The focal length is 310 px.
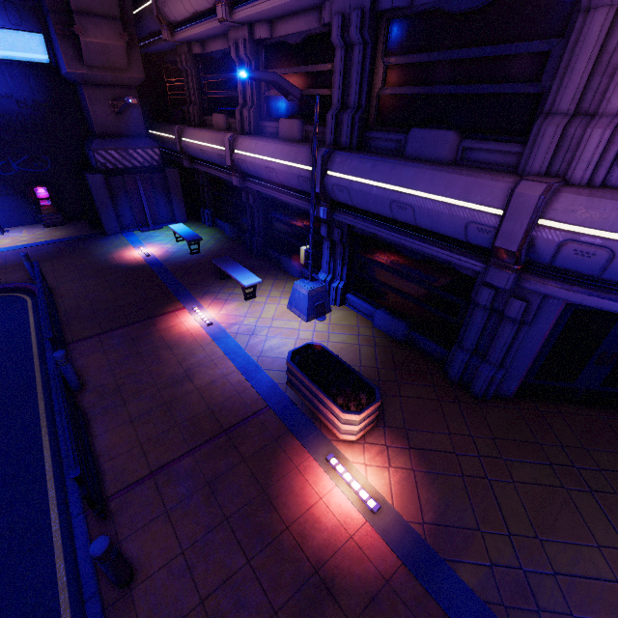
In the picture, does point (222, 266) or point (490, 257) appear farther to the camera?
point (222, 266)

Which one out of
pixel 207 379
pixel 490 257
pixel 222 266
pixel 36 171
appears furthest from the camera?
pixel 36 171

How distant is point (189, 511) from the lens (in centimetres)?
500

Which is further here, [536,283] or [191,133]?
[191,133]

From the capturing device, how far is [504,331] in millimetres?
6398

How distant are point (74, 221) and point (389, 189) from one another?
17.9 m

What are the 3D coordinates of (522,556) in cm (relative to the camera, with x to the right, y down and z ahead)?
(321, 371, 463)

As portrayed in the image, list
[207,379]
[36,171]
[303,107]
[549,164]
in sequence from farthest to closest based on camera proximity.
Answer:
[36,171]
[303,107]
[207,379]
[549,164]

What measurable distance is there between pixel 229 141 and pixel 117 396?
29.0ft

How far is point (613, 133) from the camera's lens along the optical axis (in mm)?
4316

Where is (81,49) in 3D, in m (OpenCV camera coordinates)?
(-8.91, -10.16, 12.11)

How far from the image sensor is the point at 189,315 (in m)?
9.68

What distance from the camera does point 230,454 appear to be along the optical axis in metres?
5.85

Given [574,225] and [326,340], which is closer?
[574,225]

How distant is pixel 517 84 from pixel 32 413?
1142 centimetres

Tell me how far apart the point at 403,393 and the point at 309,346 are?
8.08 ft

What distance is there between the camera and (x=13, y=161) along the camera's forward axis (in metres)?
14.8

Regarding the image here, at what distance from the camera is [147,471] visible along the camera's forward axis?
5.52m

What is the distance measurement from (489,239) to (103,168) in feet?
54.2

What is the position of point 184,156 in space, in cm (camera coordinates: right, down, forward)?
(-590, -723, 1469)

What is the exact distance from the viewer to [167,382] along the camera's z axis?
24.0 feet

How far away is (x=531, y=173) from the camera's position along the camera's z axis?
5.08 metres

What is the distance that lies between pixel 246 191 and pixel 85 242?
819 cm
